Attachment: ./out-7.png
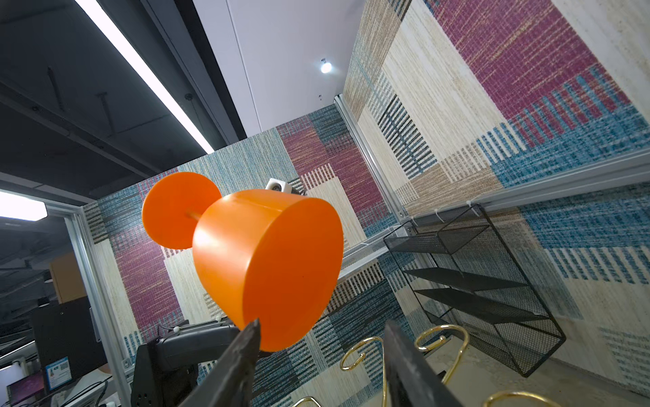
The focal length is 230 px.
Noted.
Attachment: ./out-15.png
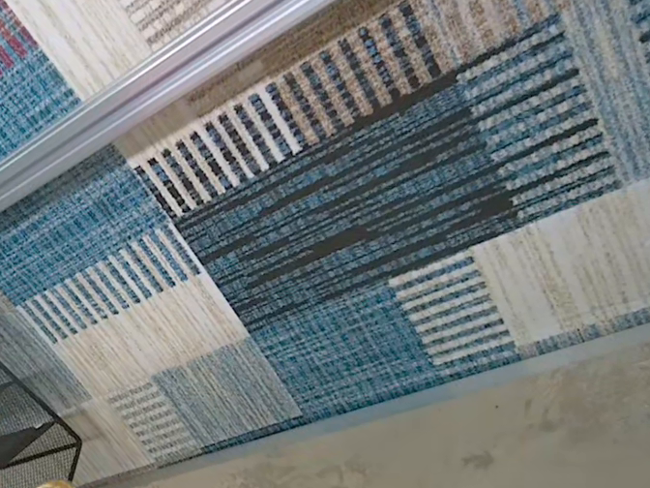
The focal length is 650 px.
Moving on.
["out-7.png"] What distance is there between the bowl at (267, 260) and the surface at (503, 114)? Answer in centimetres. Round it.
The segment joining the bowl at (267, 260) and the surface at (503, 114) has a length of 51 centimetres.
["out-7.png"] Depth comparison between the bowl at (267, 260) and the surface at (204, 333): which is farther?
Comparing the surface at (204, 333) and the bowl at (267, 260), the more distant object is the surface at (204, 333).
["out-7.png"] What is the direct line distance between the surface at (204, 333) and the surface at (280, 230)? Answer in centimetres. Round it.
Measured in 3D, the distance from the surface at (204, 333) to the surface at (280, 230) is 37 centimetres.
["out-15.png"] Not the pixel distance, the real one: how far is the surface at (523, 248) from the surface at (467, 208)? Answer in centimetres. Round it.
distance from the surface at (523, 248) to the surface at (467, 208) is roughly 6 centimetres
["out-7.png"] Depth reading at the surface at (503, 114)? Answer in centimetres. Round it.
Along the camera's viewing axis, the surface at (503, 114) is 42 centimetres out.
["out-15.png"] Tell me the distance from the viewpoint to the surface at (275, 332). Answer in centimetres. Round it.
The distance between the camera and the surface at (275, 332) comes out to 67 centimetres.
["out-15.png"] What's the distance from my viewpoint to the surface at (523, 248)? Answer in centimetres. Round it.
The surface at (523, 248) sits 62 centimetres from the camera.
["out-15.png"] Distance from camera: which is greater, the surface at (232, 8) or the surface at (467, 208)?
Measured from the camera, the farther of the surface at (232, 8) and the surface at (467, 208) is the surface at (467, 208).
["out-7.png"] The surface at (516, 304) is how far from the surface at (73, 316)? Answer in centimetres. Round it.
The distance from the surface at (73, 316) to the surface at (516, 304) is 132 centimetres.
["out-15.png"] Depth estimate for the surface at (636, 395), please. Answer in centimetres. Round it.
Judging by eye, the surface at (636, 395) is 58 centimetres from the camera.
